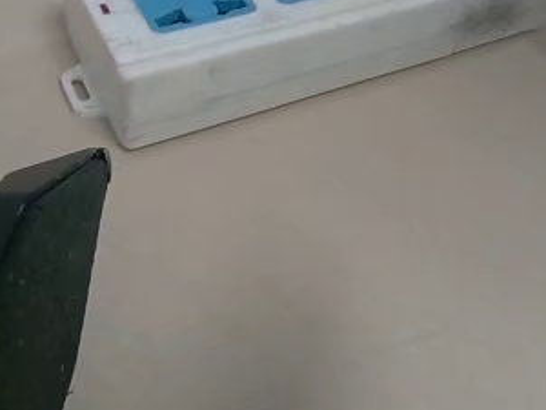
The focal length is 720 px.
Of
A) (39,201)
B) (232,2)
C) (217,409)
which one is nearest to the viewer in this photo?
(39,201)

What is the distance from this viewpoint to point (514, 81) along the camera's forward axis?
0.841 ft

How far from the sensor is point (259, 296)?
0.188m

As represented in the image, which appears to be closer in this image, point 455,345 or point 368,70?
point 455,345

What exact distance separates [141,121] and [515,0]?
145 millimetres

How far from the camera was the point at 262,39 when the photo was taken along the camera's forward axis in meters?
0.198

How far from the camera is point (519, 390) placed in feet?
0.591

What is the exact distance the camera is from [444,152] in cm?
22.9

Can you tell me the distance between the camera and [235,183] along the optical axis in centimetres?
21.0

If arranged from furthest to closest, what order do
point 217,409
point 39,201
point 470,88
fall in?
point 470,88 → point 217,409 → point 39,201

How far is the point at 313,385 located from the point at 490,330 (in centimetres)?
5.0

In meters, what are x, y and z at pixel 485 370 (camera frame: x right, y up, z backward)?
(0.052, -0.041, -0.182)

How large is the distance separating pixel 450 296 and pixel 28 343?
0.139 metres

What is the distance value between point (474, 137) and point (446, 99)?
19 millimetres

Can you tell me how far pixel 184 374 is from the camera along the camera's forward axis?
6.76 inches

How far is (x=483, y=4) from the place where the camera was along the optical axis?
9.55 inches

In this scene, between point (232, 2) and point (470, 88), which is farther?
point (470, 88)

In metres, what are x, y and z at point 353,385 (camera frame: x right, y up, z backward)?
(0.019, -0.042, -0.176)

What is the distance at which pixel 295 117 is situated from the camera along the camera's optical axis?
0.230m

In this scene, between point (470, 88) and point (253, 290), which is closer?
point (253, 290)

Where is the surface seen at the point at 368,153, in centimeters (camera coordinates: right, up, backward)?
(3.0, 1.6, -22.4)

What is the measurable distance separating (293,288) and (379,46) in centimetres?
8.7

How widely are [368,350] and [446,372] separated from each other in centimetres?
2.0
